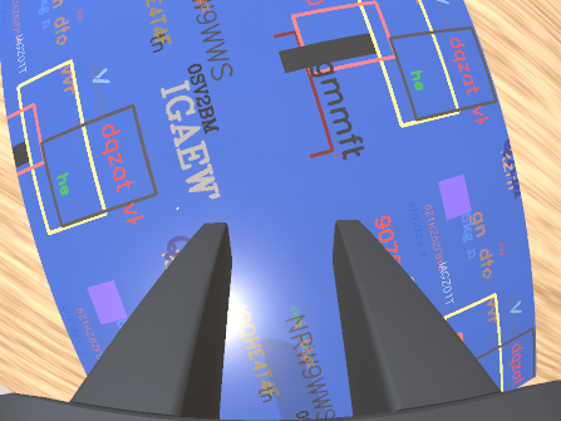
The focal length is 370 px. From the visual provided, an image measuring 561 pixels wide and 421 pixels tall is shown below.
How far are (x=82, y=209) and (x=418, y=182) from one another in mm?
111

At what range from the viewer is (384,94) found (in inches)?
4.48

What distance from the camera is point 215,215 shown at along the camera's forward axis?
11.2cm

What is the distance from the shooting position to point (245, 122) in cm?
11.1

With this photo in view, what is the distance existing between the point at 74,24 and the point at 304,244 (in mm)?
110

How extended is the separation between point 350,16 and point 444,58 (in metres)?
0.036

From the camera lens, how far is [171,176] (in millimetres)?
111

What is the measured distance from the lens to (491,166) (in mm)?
118

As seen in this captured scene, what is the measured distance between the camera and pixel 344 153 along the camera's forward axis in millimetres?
114

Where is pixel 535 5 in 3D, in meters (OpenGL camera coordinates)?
(0.188, 0.152, -0.198)

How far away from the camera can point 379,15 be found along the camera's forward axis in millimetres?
112

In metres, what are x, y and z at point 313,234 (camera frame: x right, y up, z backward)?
(0.010, -0.007, -0.115)

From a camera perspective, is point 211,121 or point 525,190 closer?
point 211,121

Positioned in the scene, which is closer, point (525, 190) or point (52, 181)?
point (52, 181)

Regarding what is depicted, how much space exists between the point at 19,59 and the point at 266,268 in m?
0.117

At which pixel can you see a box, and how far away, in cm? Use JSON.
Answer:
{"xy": [270, 161], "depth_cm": 11.3}

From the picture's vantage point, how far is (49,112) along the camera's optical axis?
0.106 metres
